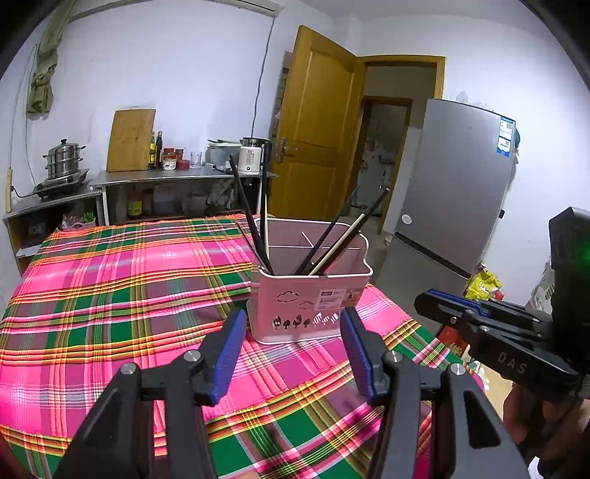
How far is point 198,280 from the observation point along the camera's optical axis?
0.372 m

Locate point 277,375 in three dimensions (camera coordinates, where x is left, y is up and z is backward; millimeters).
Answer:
(16, -145, -242)

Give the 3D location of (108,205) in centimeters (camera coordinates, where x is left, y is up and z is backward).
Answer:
(105.2, 27.7, -97.6)

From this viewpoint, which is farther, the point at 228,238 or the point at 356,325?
the point at 228,238

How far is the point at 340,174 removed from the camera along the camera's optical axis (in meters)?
1.998

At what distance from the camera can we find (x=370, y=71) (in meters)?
2.480

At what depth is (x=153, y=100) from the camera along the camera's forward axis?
108.0cm

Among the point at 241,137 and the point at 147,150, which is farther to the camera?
the point at 241,137

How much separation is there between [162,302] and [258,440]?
0.801 ft

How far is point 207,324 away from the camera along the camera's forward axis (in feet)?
0.961

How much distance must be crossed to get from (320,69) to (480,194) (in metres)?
1.429

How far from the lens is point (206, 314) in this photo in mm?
309

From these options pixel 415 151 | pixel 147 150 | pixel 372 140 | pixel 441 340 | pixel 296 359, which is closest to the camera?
pixel 296 359

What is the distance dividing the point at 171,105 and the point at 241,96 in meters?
0.557

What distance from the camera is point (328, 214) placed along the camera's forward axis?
215.0 centimetres

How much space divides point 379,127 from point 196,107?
9.458 feet

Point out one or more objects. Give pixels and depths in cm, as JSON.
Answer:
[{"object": "pink holder", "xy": [313, 295], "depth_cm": 26.7}, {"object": "plaid table", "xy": [111, 295], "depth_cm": 28.1}]

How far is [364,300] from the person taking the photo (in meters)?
0.393
